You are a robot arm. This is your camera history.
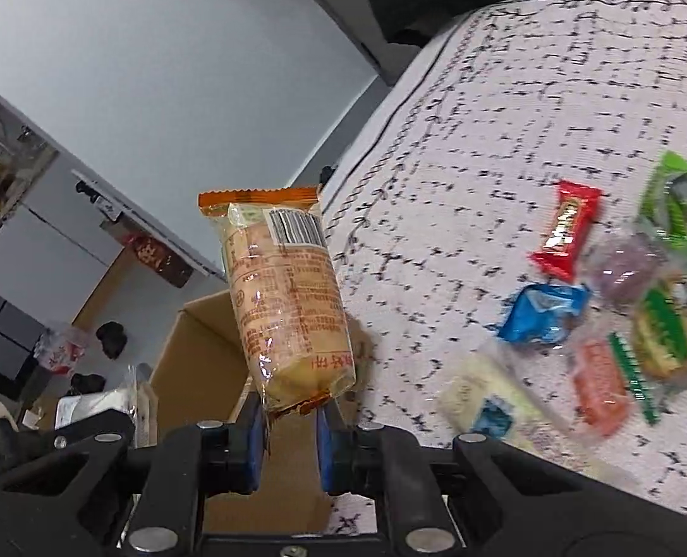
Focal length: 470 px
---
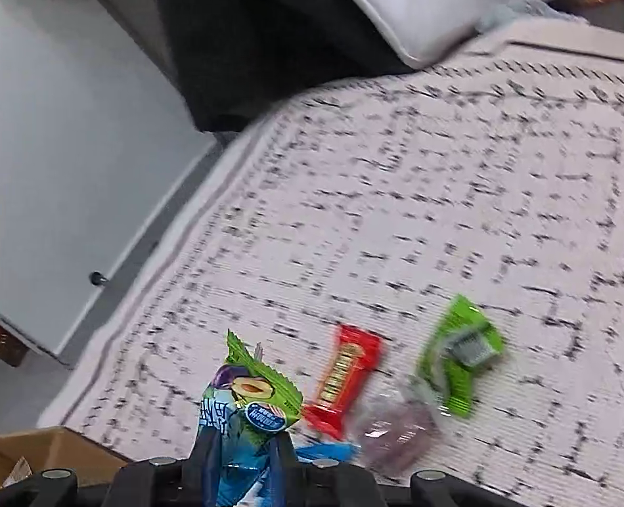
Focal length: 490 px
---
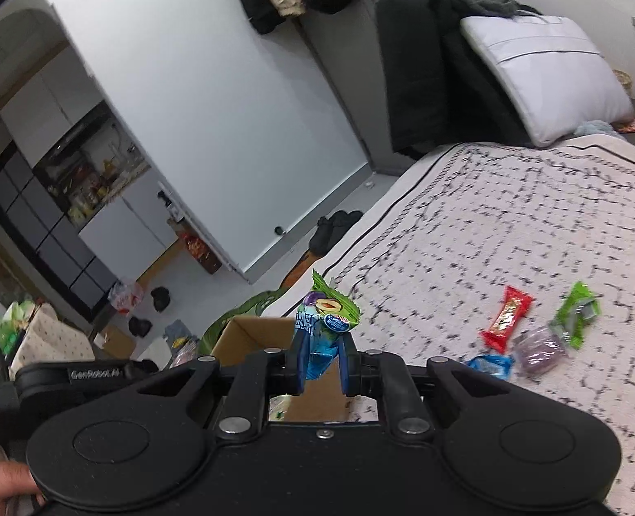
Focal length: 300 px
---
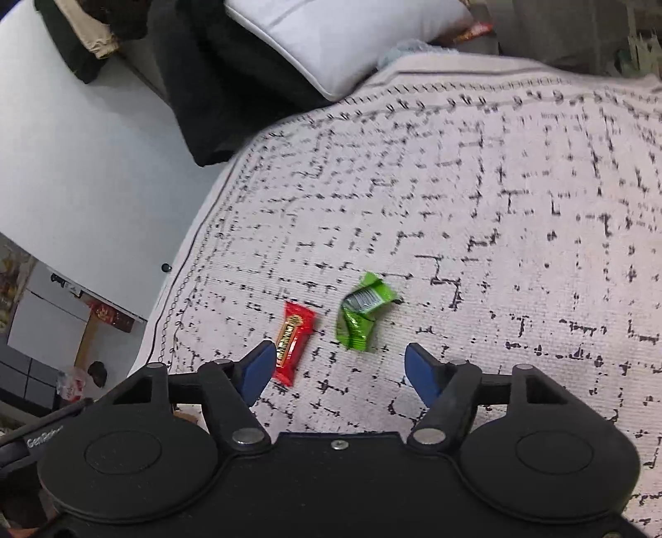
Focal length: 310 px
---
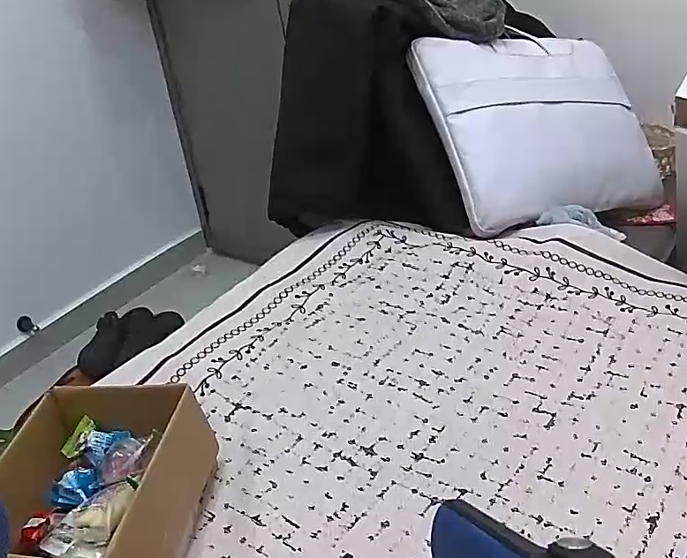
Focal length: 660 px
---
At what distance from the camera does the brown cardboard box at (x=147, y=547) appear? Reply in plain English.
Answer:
From the lens, the brown cardboard box at (x=147, y=547) is about 42.4 cm away.
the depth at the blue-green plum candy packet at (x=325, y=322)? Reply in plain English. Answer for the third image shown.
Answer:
In camera coordinates, the blue-green plum candy packet at (x=325, y=322) has a depth of 13.5 cm.
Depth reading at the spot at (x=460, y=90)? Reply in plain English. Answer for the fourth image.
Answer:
By my estimate, the spot at (x=460, y=90) is 28.0 cm from the camera.
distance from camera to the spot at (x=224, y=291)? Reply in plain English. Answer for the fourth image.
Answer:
From the lens, the spot at (x=224, y=291) is about 35.3 cm away.
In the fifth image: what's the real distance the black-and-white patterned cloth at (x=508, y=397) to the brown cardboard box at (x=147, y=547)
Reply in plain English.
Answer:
The segment joining the black-and-white patterned cloth at (x=508, y=397) and the brown cardboard box at (x=147, y=547) has a length of 35.1 cm.
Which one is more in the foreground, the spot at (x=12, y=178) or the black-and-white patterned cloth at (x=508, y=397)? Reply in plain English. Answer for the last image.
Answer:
Looking at the spot at (x=12, y=178) and the black-and-white patterned cloth at (x=508, y=397), what sits nearer the lens is the black-and-white patterned cloth at (x=508, y=397).
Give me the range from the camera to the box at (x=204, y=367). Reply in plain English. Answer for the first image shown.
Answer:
The box at (x=204, y=367) lies at roughly 40.7 cm from the camera.
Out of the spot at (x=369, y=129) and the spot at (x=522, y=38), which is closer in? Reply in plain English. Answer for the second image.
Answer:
Between the spot at (x=369, y=129) and the spot at (x=522, y=38), the one more in the foreground is the spot at (x=522, y=38).
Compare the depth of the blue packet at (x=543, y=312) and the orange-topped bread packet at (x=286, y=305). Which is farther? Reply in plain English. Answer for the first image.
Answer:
Given the blue packet at (x=543, y=312) and the orange-topped bread packet at (x=286, y=305), the farther one from the lens is the blue packet.
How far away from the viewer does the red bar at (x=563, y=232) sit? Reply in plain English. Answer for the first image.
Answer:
Measured from the camera, the red bar at (x=563, y=232) is 28.2 cm away.
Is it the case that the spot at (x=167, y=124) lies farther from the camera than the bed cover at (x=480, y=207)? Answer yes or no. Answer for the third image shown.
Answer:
Yes.
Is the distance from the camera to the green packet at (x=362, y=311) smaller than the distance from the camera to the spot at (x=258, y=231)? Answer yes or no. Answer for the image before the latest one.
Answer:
Yes.
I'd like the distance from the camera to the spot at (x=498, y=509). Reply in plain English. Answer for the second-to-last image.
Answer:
Seen from the camera, the spot at (x=498, y=509) lies at a depth of 3.4 cm.
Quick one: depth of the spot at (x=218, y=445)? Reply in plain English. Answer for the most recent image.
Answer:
The distance between the lens and the spot at (x=218, y=445) is 56.0 cm.
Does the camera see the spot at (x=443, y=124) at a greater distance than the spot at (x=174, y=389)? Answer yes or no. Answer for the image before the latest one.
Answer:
Yes.
